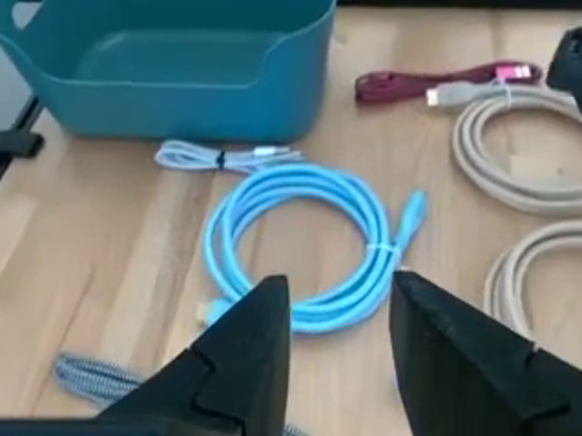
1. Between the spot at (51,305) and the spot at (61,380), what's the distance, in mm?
About 63 mm.
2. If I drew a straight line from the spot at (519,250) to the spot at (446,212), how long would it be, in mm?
Close to 61 mm.
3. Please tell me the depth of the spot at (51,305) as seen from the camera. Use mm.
Approximately 415 mm.
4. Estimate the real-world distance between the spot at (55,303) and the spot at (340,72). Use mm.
Around 325 mm, point to point.
